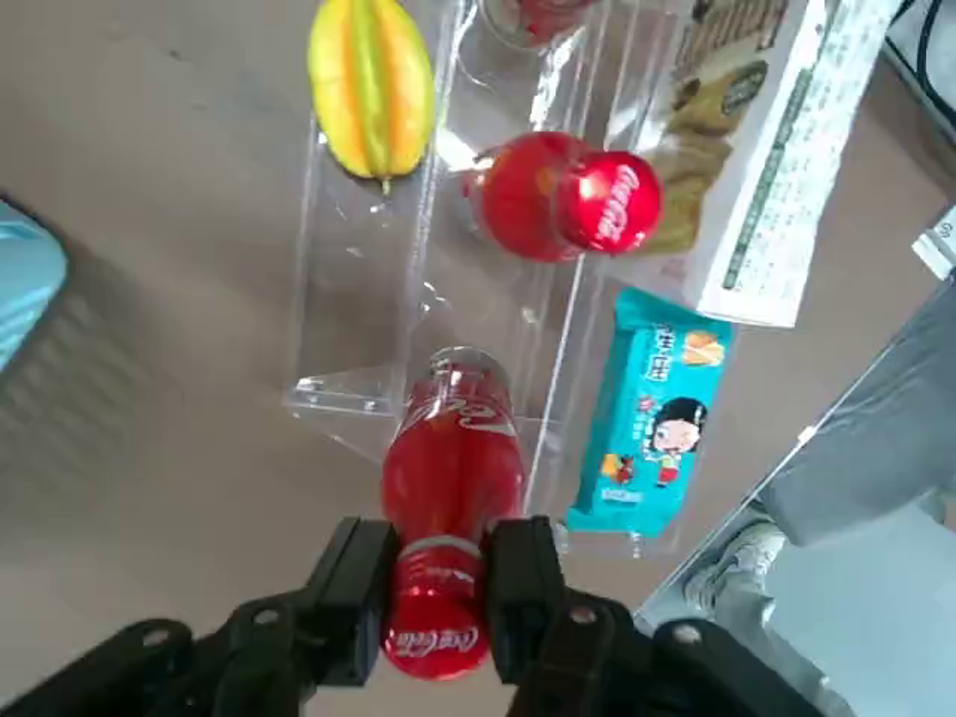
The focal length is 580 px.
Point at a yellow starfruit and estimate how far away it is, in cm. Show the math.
Position in the image: (369, 88)
Endpoints: (312, 95), (435, 95)
Size in pixels = 435 - 312 = 123 px
Actual size ≈ 7.0 cm
Distance from the camera = focal length * actual size / size in pixels = 580 * 7.0 / 123 = 33.0 cm
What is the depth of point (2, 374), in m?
0.390
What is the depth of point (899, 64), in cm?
41.5
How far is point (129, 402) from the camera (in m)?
0.408
